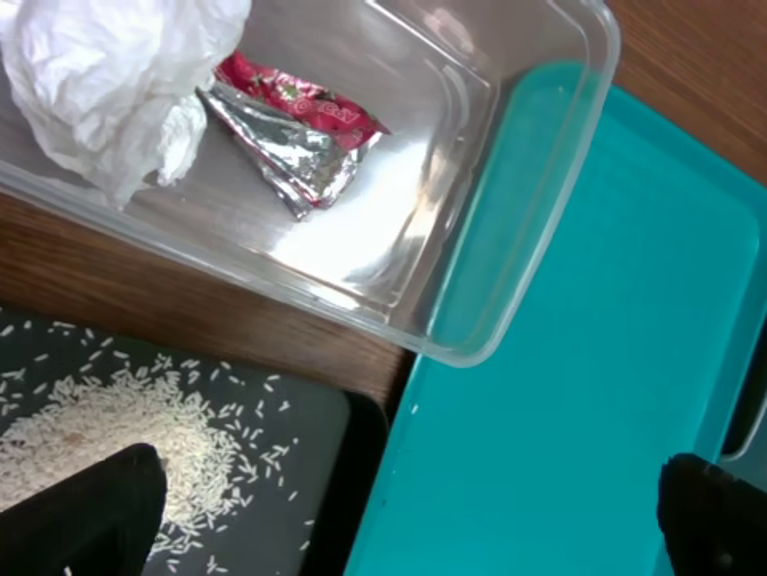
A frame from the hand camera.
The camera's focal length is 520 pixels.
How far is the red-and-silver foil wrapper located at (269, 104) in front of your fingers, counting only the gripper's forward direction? 19.8 centimeters.
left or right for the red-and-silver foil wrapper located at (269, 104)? Left.
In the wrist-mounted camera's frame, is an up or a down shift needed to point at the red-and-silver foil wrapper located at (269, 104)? Up.
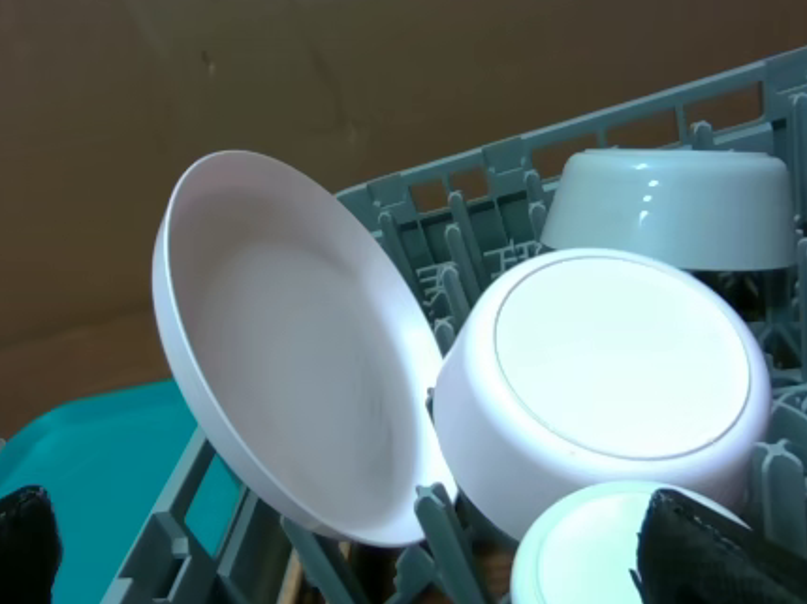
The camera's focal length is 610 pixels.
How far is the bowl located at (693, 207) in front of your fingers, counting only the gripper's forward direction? 17.5 centimeters.
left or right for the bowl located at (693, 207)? Right.
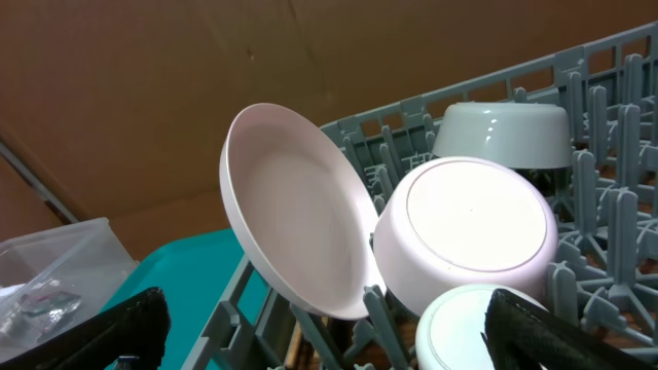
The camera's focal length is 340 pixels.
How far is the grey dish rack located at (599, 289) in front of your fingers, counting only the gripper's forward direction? 10.3 centimeters.
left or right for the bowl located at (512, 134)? Right.
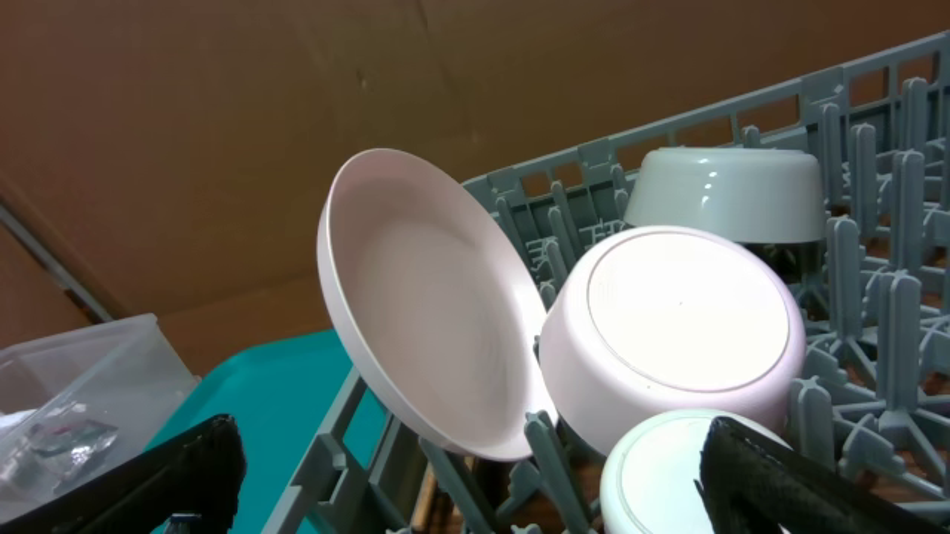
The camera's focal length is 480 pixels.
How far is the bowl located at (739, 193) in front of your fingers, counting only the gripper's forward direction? 17.6 centimeters.
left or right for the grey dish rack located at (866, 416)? Right.
